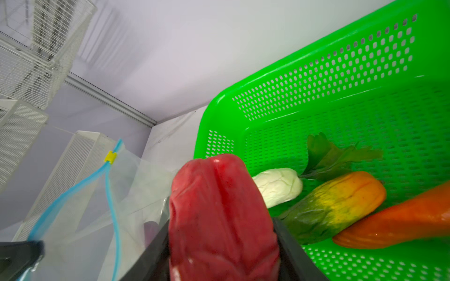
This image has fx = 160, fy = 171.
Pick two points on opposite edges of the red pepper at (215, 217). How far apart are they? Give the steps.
Actual span ≈ 4.9 cm
Opposite edges: (170, 217), (269, 217)
Span in pixels = 269 − 170 = 99 px
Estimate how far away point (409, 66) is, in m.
0.205
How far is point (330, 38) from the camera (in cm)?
20.8
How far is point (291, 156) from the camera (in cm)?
27.3
